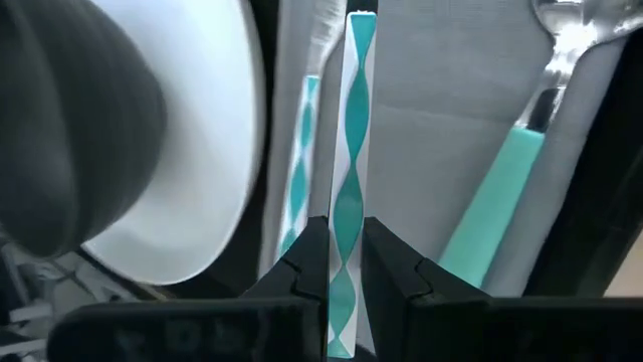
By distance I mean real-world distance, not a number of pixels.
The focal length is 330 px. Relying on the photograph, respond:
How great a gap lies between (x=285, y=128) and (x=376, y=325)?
0.10 m

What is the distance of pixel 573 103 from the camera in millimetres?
106

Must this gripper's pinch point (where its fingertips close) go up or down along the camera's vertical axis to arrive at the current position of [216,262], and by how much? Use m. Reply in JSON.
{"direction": "down", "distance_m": 0.038}

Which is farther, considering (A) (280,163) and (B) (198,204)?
(B) (198,204)

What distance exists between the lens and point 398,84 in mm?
137

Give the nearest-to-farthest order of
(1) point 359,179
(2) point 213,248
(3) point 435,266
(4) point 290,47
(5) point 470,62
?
1. (3) point 435,266
2. (1) point 359,179
3. (5) point 470,62
4. (4) point 290,47
5. (2) point 213,248

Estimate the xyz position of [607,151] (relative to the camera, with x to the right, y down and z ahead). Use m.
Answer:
(0.091, -0.009, 0.102)

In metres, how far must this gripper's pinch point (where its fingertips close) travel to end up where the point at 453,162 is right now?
0.06

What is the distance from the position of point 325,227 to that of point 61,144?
4.61 inches

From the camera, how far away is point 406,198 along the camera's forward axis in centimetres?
14.5

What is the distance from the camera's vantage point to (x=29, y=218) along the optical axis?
19.3 cm

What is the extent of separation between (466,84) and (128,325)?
0.423ft

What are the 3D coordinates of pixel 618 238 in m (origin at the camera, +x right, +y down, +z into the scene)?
(0.096, 0.019, 0.103)

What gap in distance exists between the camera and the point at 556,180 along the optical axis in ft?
0.37

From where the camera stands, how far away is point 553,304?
0.114 ft

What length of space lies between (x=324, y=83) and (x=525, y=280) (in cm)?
11.5

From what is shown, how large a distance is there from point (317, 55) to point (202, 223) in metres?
0.14

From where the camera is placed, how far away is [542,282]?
11.9 cm

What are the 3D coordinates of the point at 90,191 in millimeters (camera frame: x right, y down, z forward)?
(-101, 5, 144)

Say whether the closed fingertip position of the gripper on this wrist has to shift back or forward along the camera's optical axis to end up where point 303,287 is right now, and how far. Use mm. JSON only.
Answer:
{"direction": "back", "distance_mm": 47}

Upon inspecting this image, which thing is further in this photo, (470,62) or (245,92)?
(245,92)

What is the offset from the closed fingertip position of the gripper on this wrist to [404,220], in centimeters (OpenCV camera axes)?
(2.8, 0.0, 3.9)

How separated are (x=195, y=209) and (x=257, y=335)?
19.9 cm

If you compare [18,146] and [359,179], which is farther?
[18,146]

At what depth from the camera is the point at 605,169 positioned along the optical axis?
103mm

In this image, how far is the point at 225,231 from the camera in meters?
0.19

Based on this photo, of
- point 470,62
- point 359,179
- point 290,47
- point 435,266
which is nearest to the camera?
point 435,266
